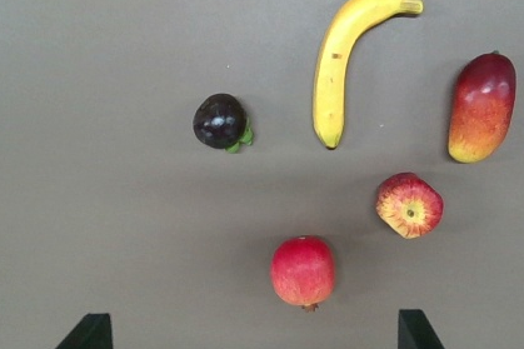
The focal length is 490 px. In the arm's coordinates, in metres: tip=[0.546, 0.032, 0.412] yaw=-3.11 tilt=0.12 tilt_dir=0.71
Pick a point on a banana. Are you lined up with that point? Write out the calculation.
Banana: at (367, 9)
Spot straight below the gripper: (314, 133)
Gap right in the image ≈ 0.059 m
Gap up in the image ≈ 0.138 m
Image right, in the arm's axes = (cos(yaw), sin(yaw)) = (cos(-3.11), sin(-3.11)) = (-1.000, -0.032)
Image up, in the arm's axes = (-sin(yaw), cos(yaw)) = (0.032, -1.000)
Move = gap right × image right + gap up × image up = 0.059 × (-1.000, -0.032) + 0.138 × (0.032, -1.000) = (-0.055, -0.140) m
Goal = tip + move = (0.546, 0.032) + (-0.055, -0.140) = (0.491, -0.108) m
Length of the move = √((-0.055)² + (-0.140)²) = 0.150 m
Lined up (within 0.02 m)? 0.150 ≥ 0.02, so no
